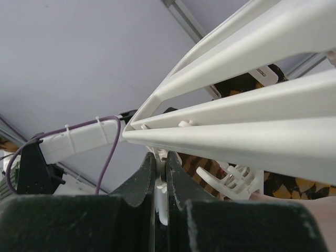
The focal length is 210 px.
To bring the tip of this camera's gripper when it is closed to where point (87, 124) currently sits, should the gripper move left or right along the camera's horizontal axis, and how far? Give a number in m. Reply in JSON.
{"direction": "left", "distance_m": 0.171}

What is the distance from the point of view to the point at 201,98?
2.458 ft

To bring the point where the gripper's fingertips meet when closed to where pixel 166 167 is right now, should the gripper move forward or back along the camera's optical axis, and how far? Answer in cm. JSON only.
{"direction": "back", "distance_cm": 4.3}

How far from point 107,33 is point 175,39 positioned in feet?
0.644

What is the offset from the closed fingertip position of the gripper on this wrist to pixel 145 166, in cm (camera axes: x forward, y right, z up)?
(-4.2, -0.9, 0.0)

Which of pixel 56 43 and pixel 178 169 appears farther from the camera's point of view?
pixel 56 43

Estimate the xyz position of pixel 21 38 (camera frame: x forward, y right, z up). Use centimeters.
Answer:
(56.5, -42.3, 25.6)

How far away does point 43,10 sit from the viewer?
53.6 cm

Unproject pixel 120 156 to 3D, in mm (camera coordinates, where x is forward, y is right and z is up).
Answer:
(823, -194, -112)

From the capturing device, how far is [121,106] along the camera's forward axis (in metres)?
0.696

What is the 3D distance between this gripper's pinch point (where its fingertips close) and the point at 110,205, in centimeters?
11.7

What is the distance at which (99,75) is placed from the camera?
2.096 feet

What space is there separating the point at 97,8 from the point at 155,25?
0.532 feet

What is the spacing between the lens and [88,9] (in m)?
0.545

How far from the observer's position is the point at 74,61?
2.000 ft

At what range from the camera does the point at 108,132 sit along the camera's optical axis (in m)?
0.443

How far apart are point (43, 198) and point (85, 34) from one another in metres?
0.650

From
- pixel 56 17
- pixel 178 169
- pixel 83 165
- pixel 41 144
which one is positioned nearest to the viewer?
pixel 178 169

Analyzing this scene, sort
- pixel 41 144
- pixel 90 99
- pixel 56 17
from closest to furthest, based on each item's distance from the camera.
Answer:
1. pixel 41 144
2. pixel 56 17
3. pixel 90 99

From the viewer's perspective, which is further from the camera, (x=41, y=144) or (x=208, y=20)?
(x=208, y=20)

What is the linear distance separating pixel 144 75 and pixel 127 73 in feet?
0.176

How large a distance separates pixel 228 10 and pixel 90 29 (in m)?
0.401

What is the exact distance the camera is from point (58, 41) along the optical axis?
0.578 metres

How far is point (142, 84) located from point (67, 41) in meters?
0.249

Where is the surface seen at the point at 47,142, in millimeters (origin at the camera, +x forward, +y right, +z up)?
(402, -245, -28)

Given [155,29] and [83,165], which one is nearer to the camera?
[155,29]

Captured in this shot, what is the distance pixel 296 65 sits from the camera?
25.02 inches
